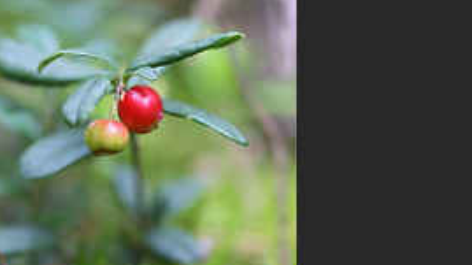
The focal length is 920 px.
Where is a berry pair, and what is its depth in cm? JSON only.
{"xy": [132, 120], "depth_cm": 14.7}
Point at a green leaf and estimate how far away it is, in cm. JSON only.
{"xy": [30, 58], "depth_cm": 17.1}
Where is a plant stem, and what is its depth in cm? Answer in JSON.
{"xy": [137, 211], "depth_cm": 19.4}
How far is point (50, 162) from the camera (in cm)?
15.9
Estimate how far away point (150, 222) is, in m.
0.198
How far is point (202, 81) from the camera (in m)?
0.245
